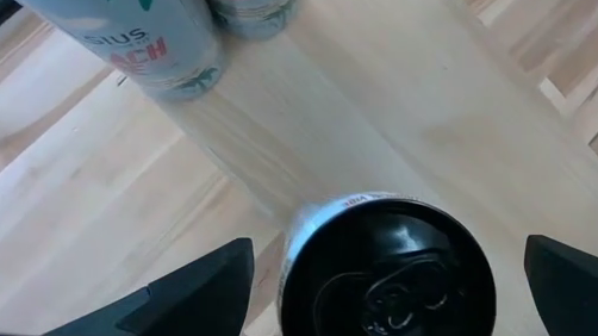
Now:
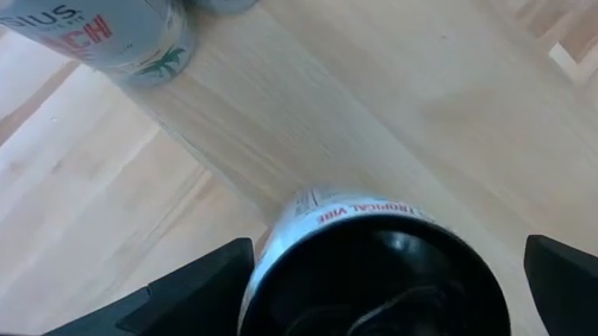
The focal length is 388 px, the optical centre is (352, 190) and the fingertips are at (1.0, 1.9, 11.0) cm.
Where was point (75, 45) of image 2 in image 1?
[134, 61]
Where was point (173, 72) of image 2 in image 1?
[204, 88]
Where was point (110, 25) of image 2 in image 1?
[167, 46]
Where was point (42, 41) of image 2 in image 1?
[109, 57]
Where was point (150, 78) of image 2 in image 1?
[185, 92]
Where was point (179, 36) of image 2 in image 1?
[214, 57]
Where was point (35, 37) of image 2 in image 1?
[104, 54]
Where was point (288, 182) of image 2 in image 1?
[301, 191]
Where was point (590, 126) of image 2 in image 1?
[575, 153]
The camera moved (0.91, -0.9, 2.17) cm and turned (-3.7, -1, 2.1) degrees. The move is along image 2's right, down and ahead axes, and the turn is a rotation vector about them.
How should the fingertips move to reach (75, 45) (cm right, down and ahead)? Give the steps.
Match in image 1: (134, 61)
Lens distortion: small
Without the rotation = (134, 61) rotated by (3.7, 1, -2.1) degrees = (133, 42)
Parallax in x = 133 - 75 = 58 px
Pixels from centre = 133 - 352 = -219 px
Depth = (focal length · move right - pixels from centre · move ahead) / parallax = (388 · 0.91 - (-219) · 2.17) / 58 = (353.08 - (-475.23)) / 58 = 828.31 / 58 = 14.3 cm
Right of the camera ≈ -10.4 cm
Down from the camera ≈ -5.4 cm
Offset = (right, down, depth) - fingertips = (-10.4, -5.4, 14.3) - (1.0, 1.9, 11.0) = (-11.4, -7.3, 3.3) cm
Would closing now pinch that exact spot? no
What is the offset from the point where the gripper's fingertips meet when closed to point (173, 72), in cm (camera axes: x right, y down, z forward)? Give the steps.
Match in image 1: (204, 88)
Lens distortion: small
Without the rotation = (204, 88) rotated by (3.7, 1, -2.1) degrees = (205, 67)
Parallax in x = 205 - 173 = 32 px
Pixels from centre = 205 - 352 = -147 px
Depth = (focal length · move right - pixels from centre · move ahead) / parallax = (388 · 0.91 - (-147) · 2.17) / 32 = (353.08 - (-318.99)) / 32 = 672.07 / 32 = 21.0 cm
Right of the camera ≈ -9.8 cm
Down from the camera ≈ -6.5 cm
Offset = (right, down, depth) - fingertips = (-9.8, -6.5, 21.0) - (1.0, 1.9, 11.0) = (-10.8, -8.4, 10.0) cm
Would closing now pinch that exact spot? no
